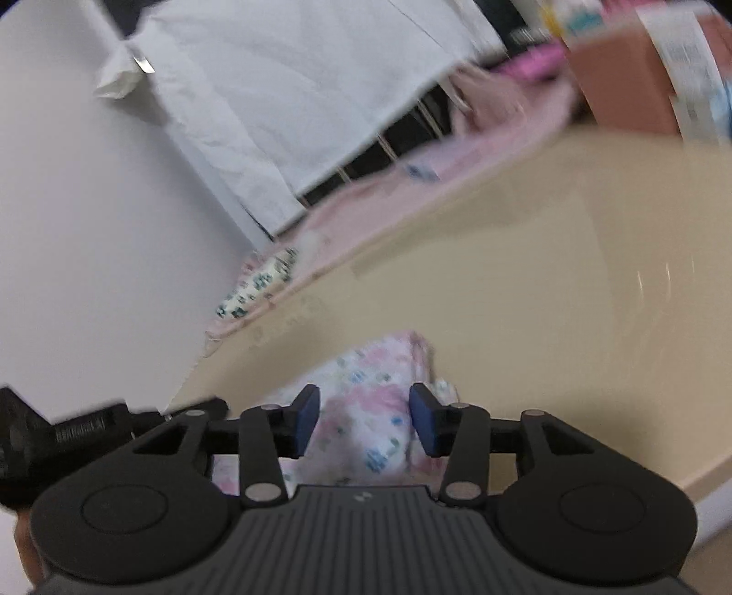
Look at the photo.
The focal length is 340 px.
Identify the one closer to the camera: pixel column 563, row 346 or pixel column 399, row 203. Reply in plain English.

pixel column 563, row 346

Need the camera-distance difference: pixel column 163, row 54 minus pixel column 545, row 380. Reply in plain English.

By about 425 mm.

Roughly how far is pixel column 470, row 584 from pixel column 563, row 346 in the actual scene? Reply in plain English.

It comes to 172 mm.

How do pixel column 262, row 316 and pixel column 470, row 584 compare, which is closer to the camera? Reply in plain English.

Pixel column 470, row 584 is nearer.

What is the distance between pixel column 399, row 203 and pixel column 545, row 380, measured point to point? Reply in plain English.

Estimated: 504 mm.

